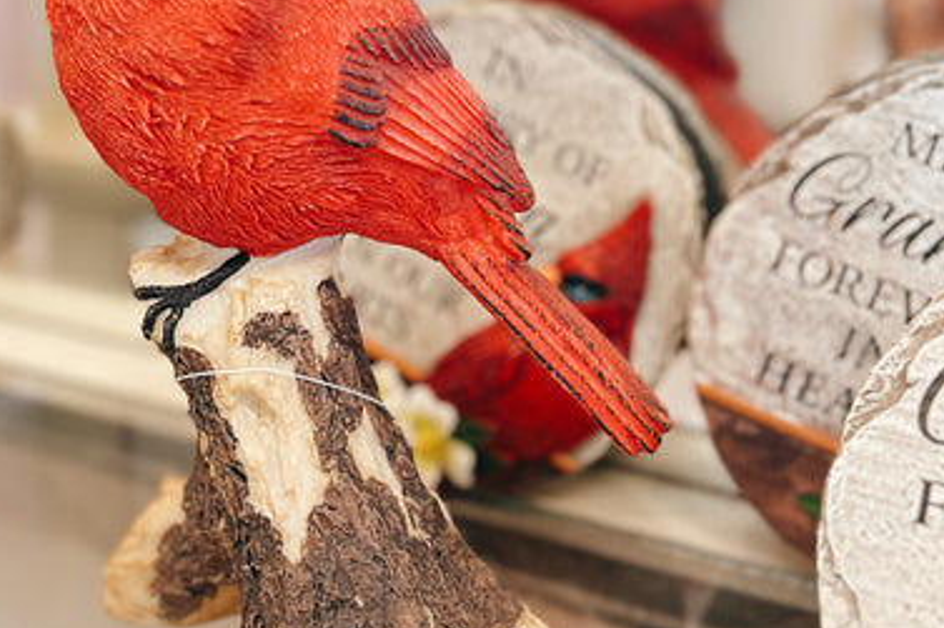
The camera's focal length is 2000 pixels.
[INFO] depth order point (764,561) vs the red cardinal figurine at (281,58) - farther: point (764,561)
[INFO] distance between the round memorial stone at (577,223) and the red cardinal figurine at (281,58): 13.3cm
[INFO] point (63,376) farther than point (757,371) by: 14.9cm
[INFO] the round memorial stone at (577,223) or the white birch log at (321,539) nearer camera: the white birch log
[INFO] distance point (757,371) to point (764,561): 6.1cm
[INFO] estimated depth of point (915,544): 35.9cm
